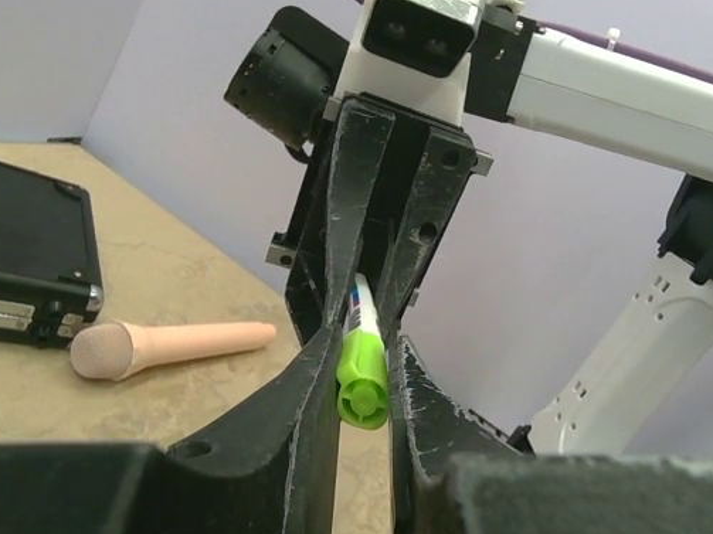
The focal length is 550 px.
Give me the depth of the green cap near (363,377). Give it in centimetres. Roughly is fine. -> 12
I'd like the distance from the camera to the spot at (639,449). Give it in centimetres. Roughly is fine. -> 71
Depth of the spot at (587,197) from the viewer, in centimetres? Roughly is fine. -> 68
Need depth of the spot at (373,401) from the camera. Give it in centimetres. Roughly is fine. -> 12
Okay, how far behind the spot at (686,258) does the spot at (9,65) sit, in centimetres? Roughly is fine. -> 33
From the camera's point of view, is the spot at (506,87) more than 20 centimeters away? -> yes
